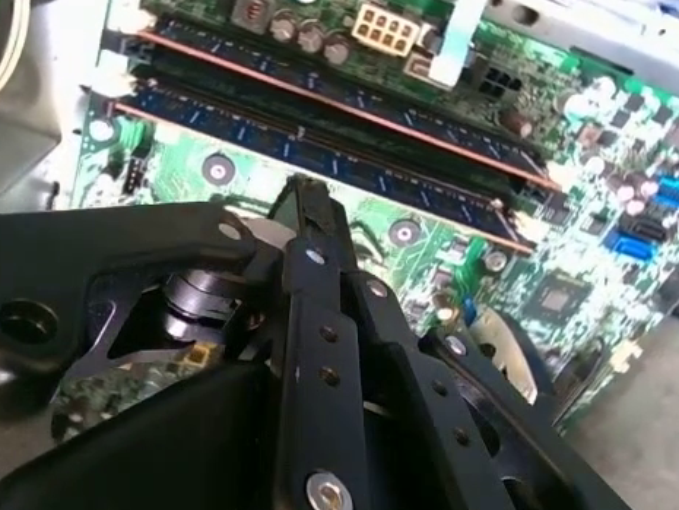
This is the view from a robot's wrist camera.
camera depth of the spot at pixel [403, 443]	87 millimeters
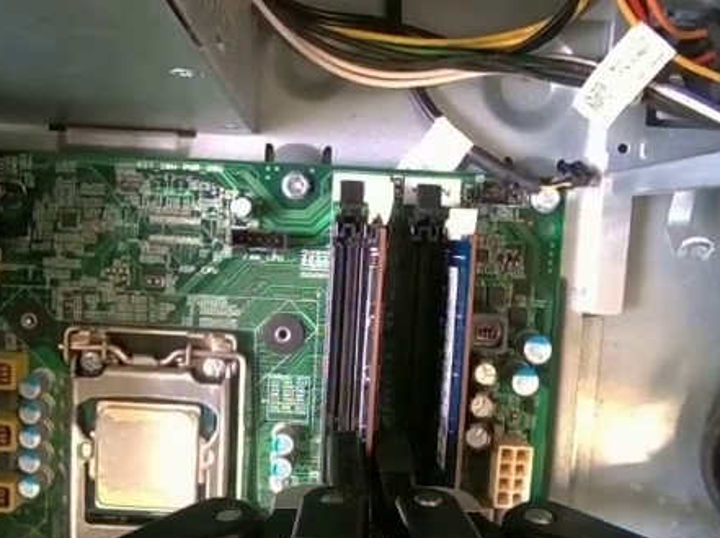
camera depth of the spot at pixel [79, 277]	183 millimeters
